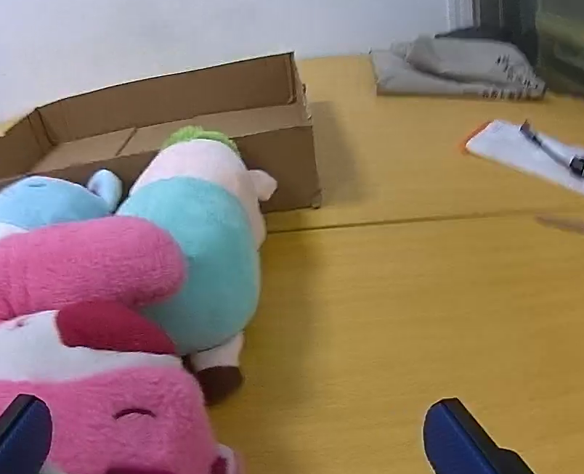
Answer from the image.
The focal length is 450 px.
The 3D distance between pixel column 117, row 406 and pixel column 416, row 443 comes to 15.0 cm.
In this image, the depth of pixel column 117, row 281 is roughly 18.5 cm.
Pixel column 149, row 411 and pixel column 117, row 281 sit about 7.0 cm from each other.
